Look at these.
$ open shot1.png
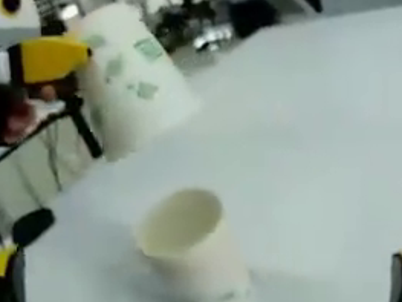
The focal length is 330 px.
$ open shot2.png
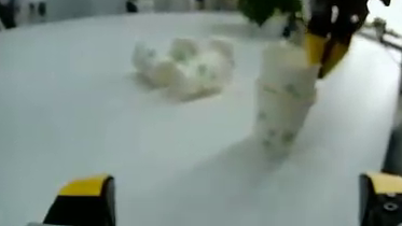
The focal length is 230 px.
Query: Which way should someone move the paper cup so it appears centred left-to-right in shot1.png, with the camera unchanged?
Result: Right
